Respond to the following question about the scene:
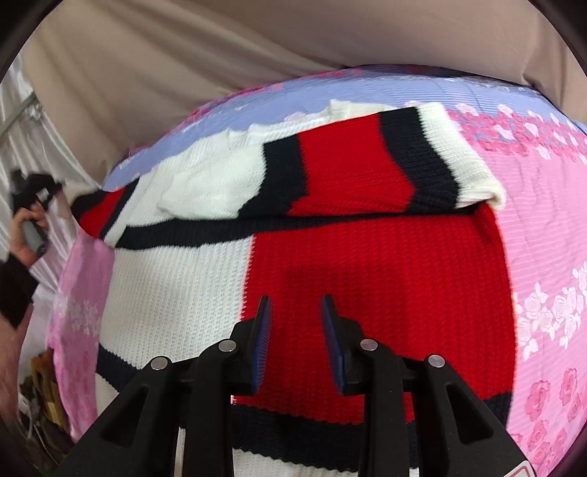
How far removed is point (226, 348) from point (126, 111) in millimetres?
720

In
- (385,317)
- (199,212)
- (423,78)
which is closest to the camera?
(385,317)

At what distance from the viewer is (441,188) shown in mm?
172

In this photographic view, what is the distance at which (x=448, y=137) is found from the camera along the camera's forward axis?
19.4cm

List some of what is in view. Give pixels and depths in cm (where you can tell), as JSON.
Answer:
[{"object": "knitted sweater", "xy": [367, 286], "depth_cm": 16.3}, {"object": "pink flowered bed sheet", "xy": [543, 228]}]

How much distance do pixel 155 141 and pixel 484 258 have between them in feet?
2.659

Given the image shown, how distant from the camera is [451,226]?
0.160 m

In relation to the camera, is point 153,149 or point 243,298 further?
point 153,149

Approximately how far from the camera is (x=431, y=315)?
137mm

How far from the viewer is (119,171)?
49.4cm

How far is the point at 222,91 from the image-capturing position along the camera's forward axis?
0.492m

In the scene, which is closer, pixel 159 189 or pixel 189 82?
pixel 159 189

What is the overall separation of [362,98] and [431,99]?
0.399 feet

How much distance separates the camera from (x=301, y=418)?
0.128m

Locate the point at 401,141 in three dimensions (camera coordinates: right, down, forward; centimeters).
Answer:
(11.8, -11.5, 20.8)

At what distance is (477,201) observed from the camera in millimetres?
150

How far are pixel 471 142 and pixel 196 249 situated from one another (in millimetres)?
369

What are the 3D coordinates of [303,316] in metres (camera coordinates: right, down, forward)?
(0.007, 0.053, 0.166)
